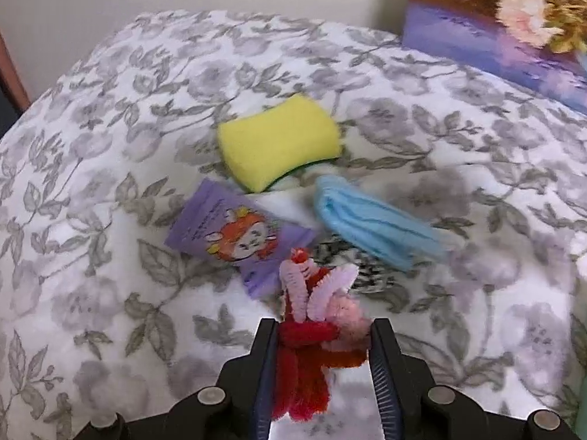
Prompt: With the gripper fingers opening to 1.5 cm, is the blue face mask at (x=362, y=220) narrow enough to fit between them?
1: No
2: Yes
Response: 1: No

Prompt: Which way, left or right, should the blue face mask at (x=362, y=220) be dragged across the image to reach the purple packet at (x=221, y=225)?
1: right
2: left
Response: 2: left

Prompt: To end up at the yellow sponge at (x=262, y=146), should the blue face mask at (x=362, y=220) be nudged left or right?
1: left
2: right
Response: 1: left

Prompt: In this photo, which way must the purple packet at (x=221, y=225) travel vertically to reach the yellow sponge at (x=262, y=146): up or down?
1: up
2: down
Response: 1: up

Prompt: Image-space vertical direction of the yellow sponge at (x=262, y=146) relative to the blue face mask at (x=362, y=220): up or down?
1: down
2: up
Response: 2: up

